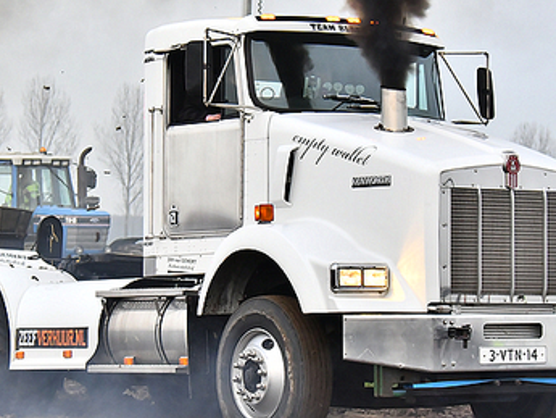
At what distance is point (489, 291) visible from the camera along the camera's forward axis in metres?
8.59

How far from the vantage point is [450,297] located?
8451 millimetres

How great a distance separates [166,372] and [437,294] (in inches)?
97.6

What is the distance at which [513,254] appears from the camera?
8722 mm

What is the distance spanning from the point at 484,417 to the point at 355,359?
2337 millimetres

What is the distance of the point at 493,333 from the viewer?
8447 millimetres

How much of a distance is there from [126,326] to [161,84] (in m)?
2.04

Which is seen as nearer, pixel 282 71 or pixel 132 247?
pixel 282 71

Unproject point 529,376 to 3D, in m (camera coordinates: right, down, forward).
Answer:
(1.72, 1.15, 8.72)

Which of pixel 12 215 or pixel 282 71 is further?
pixel 12 215

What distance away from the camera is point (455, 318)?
825cm

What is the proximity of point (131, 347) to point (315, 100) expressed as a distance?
8.10ft

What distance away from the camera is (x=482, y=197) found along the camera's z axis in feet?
28.2

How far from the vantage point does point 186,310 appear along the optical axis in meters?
9.75

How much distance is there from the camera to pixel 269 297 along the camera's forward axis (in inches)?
349

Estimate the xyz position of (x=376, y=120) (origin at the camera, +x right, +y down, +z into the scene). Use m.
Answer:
(0.74, -0.67, 9.62)

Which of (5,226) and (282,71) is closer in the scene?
(282,71)

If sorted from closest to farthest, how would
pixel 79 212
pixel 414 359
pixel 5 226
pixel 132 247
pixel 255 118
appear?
pixel 414 359 < pixel 255 118 < pixel 132 247 < pixel 5 226 < pixel 79 212

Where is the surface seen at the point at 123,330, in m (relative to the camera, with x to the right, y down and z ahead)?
(-1.26, 0.98, 10.26)

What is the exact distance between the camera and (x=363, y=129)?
30.2 ft

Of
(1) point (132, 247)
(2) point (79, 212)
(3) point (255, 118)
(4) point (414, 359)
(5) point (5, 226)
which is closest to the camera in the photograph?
(4) point (414, 359)

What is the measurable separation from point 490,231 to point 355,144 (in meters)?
1.12

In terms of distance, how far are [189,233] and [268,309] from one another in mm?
1688
